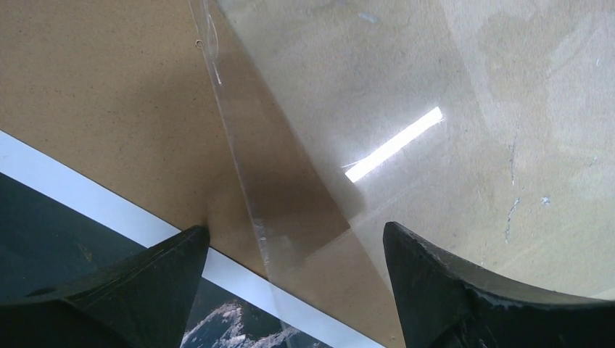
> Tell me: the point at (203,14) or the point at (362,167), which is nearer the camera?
The point at (203,14)
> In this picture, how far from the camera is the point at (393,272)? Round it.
13 cm
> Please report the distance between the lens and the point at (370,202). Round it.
17 cm
